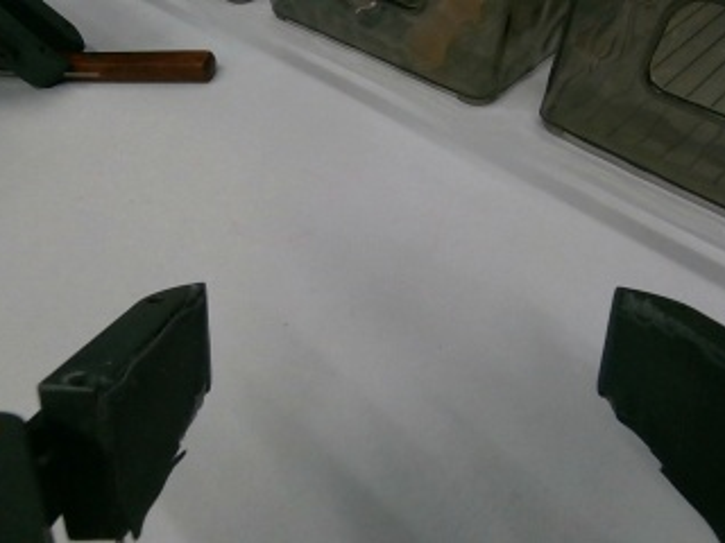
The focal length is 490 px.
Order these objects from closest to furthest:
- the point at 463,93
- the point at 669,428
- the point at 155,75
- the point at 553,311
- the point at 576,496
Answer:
1. the point at 669,428
2. the point at 576,496
3. the point at 553,311
4. the point at 463,93
5. the point at 155,75

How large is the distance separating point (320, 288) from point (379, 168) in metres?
0.060

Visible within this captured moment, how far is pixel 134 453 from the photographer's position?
6.5cm

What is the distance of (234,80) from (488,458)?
0.204m

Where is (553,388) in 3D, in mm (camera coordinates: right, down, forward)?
(52, 32, 134)

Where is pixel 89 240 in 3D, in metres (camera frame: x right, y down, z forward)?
(-0.100, -0.011, 0.178)

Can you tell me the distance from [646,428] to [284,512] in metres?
0.082

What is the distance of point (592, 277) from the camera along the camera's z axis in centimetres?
15.5

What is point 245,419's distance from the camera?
0.133 meters

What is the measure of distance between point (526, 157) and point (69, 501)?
18.0cm

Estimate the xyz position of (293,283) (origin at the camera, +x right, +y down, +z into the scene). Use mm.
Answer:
(-23, 4, 160)

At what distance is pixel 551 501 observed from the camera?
0.383 feet

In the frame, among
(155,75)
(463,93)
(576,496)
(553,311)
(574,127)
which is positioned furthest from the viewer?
(155,75)

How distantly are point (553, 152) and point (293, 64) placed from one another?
0.132 metres

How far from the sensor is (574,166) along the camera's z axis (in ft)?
0.613

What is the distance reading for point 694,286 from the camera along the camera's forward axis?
0.497 feet

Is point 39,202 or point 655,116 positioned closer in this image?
point 655,116

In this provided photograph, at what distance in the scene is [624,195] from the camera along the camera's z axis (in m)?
0.176

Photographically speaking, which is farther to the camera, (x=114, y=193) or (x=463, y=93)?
(x=463, y=93)

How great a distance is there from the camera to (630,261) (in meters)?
0.158

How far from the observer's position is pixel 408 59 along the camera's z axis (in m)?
0.225

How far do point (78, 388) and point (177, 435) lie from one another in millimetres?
23

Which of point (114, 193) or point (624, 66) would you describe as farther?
point (114, 193)
